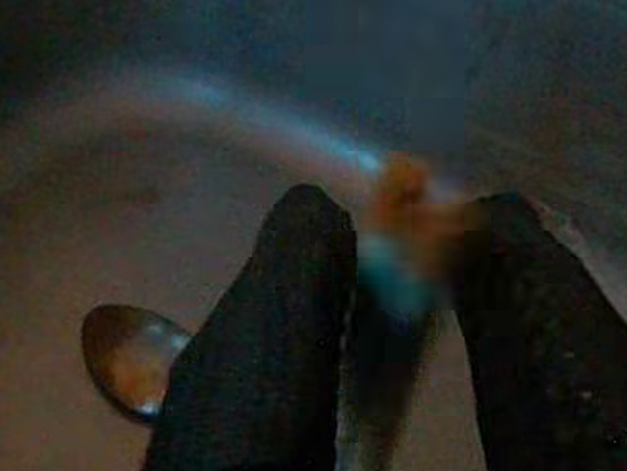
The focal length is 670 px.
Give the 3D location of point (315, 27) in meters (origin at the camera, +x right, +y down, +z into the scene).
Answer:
(0.001, -0.106, 0.329)

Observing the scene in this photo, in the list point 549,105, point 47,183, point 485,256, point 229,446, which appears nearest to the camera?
point 229,446

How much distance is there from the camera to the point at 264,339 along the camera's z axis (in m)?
0.068

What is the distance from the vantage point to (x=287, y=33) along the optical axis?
1.108 ft

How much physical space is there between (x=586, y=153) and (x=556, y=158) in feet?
0.048

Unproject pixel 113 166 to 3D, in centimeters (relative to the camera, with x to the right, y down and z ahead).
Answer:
(-10.7, -3.7, 35.9)

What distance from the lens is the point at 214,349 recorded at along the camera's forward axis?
6.7 cm

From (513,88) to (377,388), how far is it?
9.45 inches

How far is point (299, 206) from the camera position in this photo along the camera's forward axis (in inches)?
3.57

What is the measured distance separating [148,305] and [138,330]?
0.043 ft

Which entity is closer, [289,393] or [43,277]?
[289,393]

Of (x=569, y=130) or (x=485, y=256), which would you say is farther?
(x=569, y=130)

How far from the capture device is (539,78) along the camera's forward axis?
0.297m

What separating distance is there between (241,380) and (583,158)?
28.8 cm

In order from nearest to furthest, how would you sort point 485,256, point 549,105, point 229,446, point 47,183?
point 229,446 < point 485,256 < point 549,105 < point 47,183

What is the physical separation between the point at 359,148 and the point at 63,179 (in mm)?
157

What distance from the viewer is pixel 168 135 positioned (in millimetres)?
369

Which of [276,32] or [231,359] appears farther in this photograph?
[276,32]

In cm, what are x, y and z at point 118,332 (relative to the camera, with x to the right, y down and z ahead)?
(-8.9, 4.4, 31.5)

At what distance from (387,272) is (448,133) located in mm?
259

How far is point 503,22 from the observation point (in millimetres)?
289

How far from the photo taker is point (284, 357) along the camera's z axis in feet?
0.219

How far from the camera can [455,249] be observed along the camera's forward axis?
8.7 centimetres
